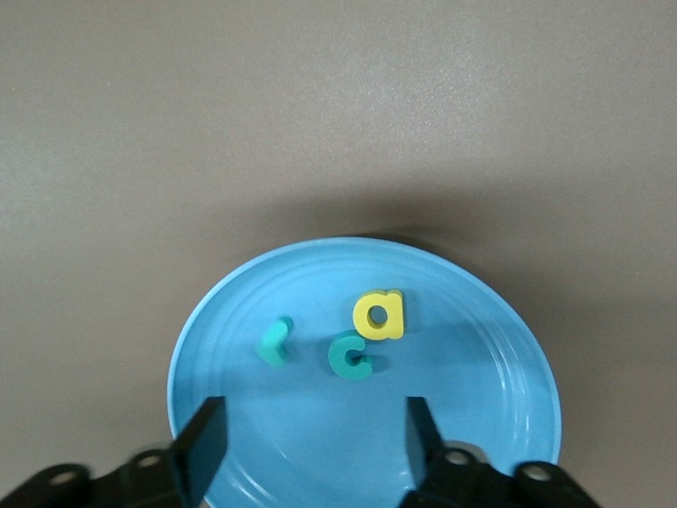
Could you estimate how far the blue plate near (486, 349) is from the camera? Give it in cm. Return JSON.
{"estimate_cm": 20.0}
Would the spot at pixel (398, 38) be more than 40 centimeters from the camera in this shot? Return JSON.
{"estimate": false}
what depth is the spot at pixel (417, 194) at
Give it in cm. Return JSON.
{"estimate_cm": 19.7}
